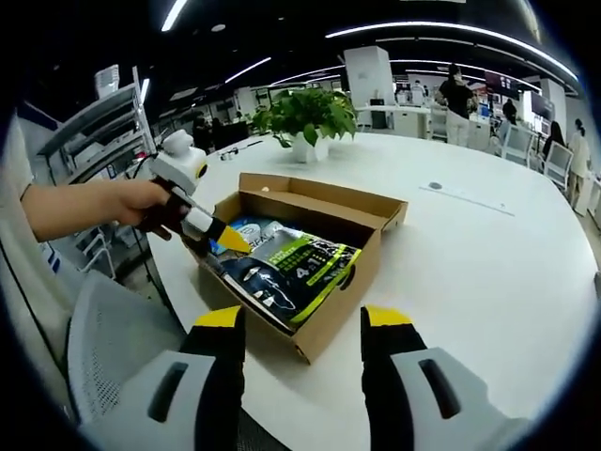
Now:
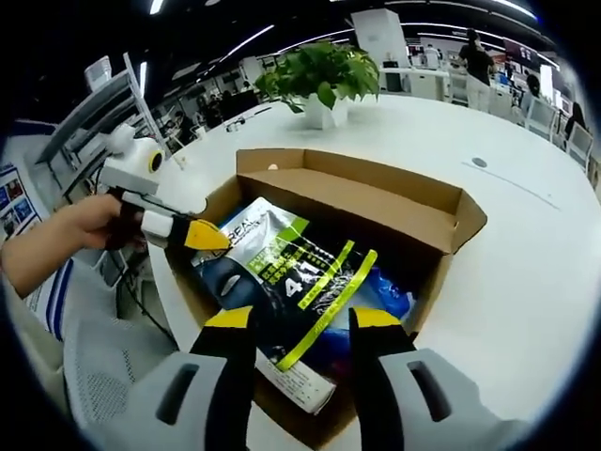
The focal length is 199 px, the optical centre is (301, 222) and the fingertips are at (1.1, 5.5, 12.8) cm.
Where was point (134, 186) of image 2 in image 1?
[183, 184]
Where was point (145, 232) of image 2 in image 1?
[185, 223]
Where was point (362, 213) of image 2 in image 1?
[324, 212]
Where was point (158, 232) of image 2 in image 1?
[198, 226]
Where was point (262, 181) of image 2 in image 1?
[259, 195]
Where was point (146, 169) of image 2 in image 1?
[194, 174]
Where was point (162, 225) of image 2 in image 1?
[204, 222]
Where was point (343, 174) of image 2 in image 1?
[317, 196]
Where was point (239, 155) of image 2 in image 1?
[242, 177]
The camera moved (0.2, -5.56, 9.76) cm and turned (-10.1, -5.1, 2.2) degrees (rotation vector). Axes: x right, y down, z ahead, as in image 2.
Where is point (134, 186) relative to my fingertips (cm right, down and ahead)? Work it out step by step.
Same point in image 1: (183, 184)
Lens distortion: too large to triangulate
Depth ≈ 15.6 cm
Right of the camera ≈ -18.1 cm
Down from the camera ≈ -3.9 cm
From the fingertips = (right, down, depth) − fingertips = (-18.1, -3.9, 15.6) − (1.1, 5.5, 12.8) = (-19.2, -9.4, 2.8) cm
Between the fingers? no
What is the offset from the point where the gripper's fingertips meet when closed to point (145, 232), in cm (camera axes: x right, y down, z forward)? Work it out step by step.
Same point in image 1: (185, 223)
Lens distortion: too large to triangulate
Depth ≈ 15.3 cm
Right of the camera ≈ -15.7 cm
Down from the camera ≈ 1.0 cm
From the fingertips = (right, down, depth) − fingertips = (-15.7, 1.0, 15.3) − (1.1, 5.5, 12.8) = (-16.8, -4.5, 2.5) cm
Between the fingers? no
